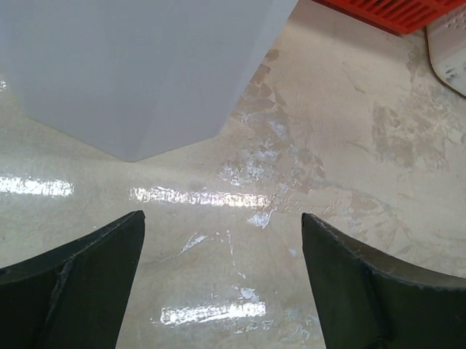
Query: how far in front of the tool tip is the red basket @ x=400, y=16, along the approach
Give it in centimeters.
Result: 33.3 cm
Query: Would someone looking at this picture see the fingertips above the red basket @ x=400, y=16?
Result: No
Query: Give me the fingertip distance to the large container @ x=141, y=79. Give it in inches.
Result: 3.5 in
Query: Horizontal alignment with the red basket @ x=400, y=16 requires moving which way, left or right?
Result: Right
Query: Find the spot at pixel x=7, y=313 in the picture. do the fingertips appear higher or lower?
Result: Higher
